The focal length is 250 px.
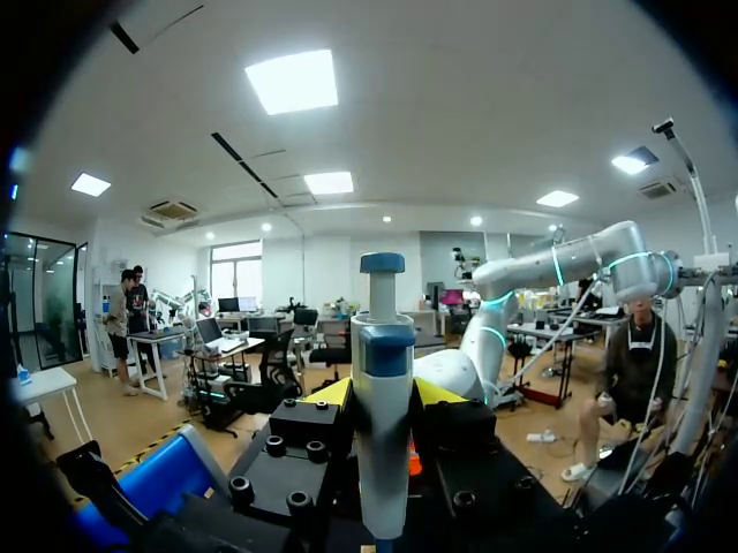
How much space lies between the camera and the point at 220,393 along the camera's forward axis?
1962mm

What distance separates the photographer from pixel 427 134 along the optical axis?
2.020 m

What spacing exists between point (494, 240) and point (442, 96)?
4.843 meters

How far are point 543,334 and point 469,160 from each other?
82.39 inches

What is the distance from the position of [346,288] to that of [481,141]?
399.3 centimetres

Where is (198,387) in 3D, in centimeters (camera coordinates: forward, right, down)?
(158.1, -159.8, 87.8)

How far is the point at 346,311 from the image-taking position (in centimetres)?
411.6

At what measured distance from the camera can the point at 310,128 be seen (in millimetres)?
1808

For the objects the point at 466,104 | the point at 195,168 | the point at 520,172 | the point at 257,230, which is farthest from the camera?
the point at 257,230

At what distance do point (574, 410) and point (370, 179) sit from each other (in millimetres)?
3584

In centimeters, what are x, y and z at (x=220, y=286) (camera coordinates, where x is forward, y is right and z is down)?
(510.8, -393.0, -4.2)

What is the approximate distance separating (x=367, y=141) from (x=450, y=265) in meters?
3.958

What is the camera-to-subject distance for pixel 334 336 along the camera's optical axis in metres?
3.019

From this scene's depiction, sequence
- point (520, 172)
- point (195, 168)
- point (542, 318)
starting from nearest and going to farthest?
point (195, 168), point (520, 172), point (542, 318)

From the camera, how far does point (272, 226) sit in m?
4.346

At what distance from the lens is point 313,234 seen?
17.332 ft

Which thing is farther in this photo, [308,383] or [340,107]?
[308,383]

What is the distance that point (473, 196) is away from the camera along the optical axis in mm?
3627

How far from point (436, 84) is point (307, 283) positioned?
4.617 meters

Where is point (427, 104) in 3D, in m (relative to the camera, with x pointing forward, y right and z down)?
(1.562, 0.381, -1.505)

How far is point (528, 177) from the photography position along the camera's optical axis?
8.866 ft

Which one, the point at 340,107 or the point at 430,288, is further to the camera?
the point at 430,288

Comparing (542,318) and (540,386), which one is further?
(542,318)
